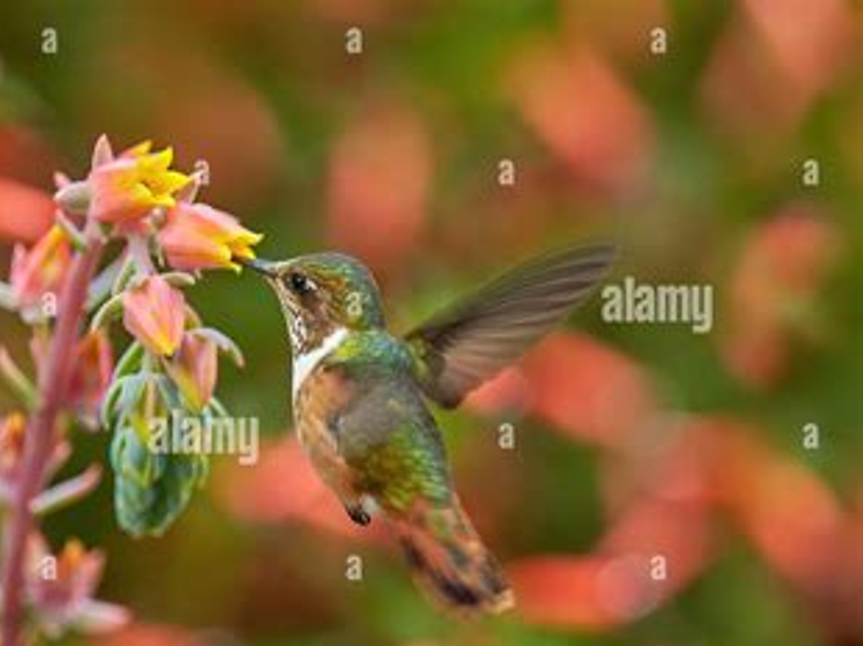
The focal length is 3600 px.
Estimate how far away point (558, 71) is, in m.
0.994
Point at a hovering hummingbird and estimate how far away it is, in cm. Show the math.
Position in the image: (399, 391)
Edge pixels: (371, 274), (416, 580)
Size in the image = sqrt((416 - 371)^2 + (580 - 274)^2) = 309 px
Actual size: about 5.3 cm
Depth = focal length * actual size / size in the image = 3600 * 5.3 / 309 = 61.7 cm
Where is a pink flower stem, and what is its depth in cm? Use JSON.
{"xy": [20, 541], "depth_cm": 54.5}
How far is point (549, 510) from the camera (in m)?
0.958
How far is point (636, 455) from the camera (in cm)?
94.9
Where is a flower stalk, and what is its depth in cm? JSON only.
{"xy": [40, 452], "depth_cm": 55.0}
